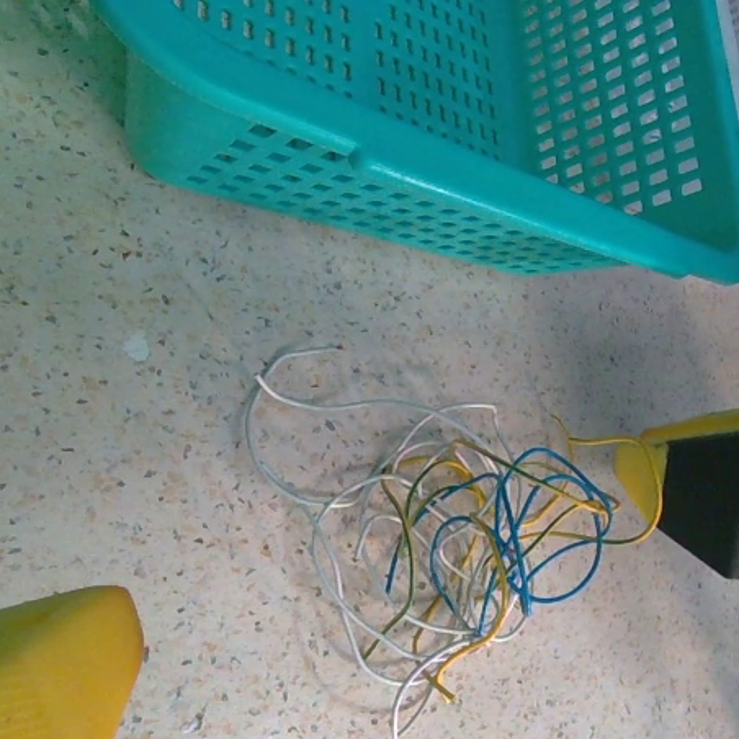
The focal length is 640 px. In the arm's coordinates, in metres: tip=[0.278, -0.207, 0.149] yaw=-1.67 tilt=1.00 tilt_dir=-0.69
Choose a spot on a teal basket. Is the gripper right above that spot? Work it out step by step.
Teal basket: at (514, 134)
Where the gripper would land: (163, 603)
Gap right in the picture ≈ 0.145 m
Gap up in the picture ≈ 0.237 m
Picture right, in the arm's axes = (cos(yaw), sin(yaw)) = (cos(-1.67), sin(-1.67)) = (-0.099, -0.995)
Picture up, in the arm's axes = (-sin(yaw), cos(yaw)) = (0.995, -0.099)
Move = gap right × picture right + gap up × picture up = 0.145 × (-0.099, -0.995) + 0.237 × (0.995, -0.099) = (0.221, -0.168) m
Goal = tip + move = (0.278, -0.207) + (0.221, -0.168) = (0.499, -0.375) m
Length of the move = √(0.221² + (-0.168)²) = 0.278 m
Lined up (within 0.02 m)? 0.278 ≥ 0.02, so no
